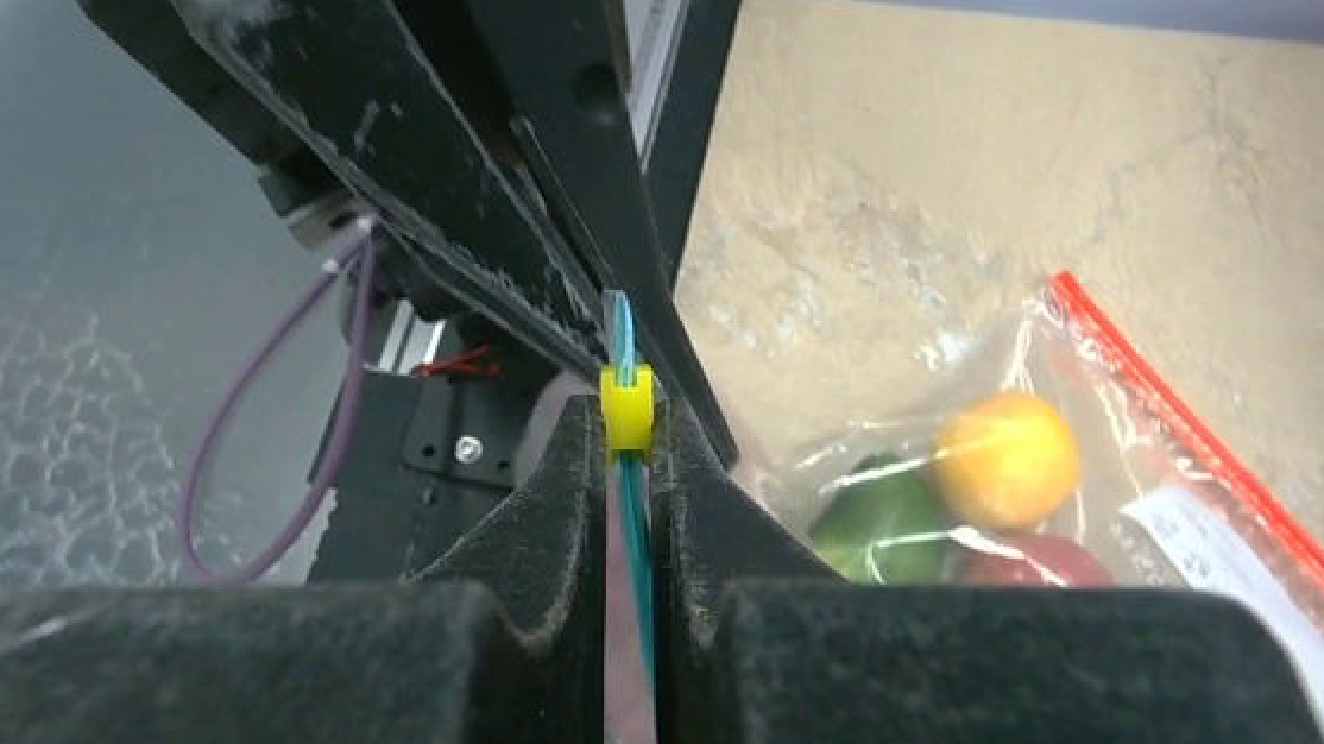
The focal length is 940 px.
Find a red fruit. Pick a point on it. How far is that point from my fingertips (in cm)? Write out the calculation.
Where the fingertips would meet: pixel (631, 413), depth ≈ 15.0 cm
Red fruit: pixel (1047, 562), depth ≈ 38.7 cm
Ahead = object depth - fingertip depth = 38.7 - 15.0 = 23.7 cm
Right of the fingertips ≈ 17.1 cm
Down from the fingertips ≈ 8.7 cm
Distance = sqrt(ahead^2 + right^2 + down^2) = sqrt(23.7^2 + 17.1^2 + 8.7^2) = 30.5 cm
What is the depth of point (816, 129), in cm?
55.3
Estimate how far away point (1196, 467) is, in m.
0.439
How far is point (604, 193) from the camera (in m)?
0.148
